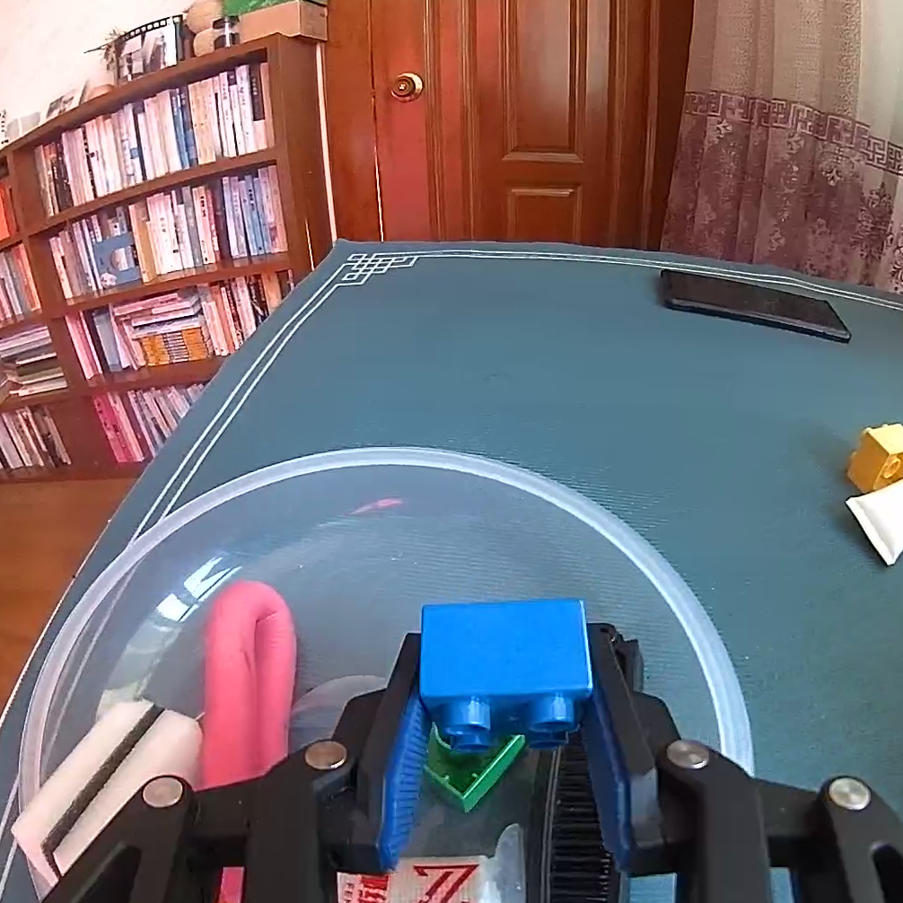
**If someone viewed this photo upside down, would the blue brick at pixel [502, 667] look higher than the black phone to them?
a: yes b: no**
a: yes

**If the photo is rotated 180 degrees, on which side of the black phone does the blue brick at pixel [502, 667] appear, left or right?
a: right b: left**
a: right

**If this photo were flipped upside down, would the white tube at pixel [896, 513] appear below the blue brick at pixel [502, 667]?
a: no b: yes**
b: yes

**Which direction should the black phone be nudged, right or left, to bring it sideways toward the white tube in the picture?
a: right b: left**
a: right

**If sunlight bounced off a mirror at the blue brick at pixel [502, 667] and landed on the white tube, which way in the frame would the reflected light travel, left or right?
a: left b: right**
b: right

